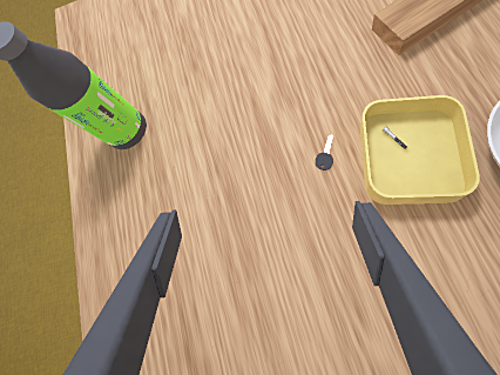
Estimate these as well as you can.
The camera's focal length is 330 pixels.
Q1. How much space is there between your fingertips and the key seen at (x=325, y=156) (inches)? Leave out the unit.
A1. 11.5

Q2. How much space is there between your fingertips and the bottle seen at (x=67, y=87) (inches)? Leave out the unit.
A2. 12.0

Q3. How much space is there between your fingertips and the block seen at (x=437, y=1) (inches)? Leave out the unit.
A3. 16.5

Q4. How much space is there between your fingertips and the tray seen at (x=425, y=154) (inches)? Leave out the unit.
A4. 12.5

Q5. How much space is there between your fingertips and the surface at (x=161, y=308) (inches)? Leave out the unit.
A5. 12.6

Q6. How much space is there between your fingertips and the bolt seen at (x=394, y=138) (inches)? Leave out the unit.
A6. 12.2

